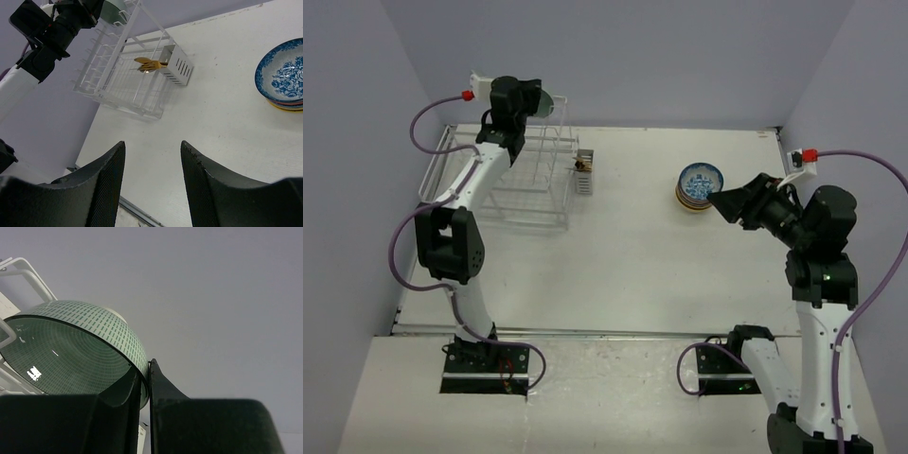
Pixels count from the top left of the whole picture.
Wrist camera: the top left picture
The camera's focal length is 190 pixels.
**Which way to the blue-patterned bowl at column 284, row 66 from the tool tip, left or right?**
right

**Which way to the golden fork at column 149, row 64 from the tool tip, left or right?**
left

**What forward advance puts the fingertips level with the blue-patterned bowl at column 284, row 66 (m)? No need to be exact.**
0.22

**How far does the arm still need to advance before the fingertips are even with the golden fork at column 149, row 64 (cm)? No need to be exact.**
34

